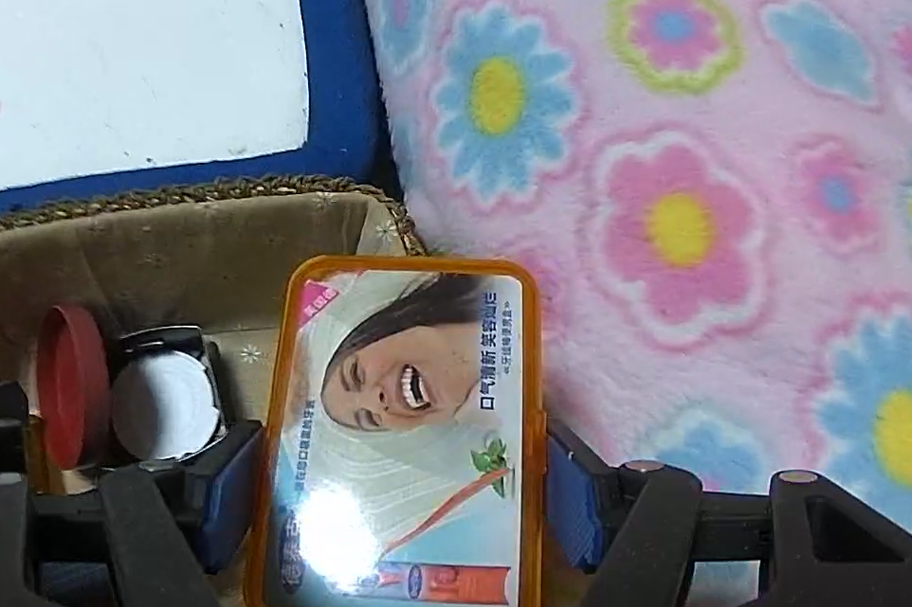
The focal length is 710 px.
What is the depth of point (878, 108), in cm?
20.9
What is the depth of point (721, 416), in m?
0.188
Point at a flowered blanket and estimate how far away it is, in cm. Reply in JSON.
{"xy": [766, 63], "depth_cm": 21.9}
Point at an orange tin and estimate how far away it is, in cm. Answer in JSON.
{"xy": [396, 442], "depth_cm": 12.3}
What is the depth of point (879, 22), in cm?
23.0
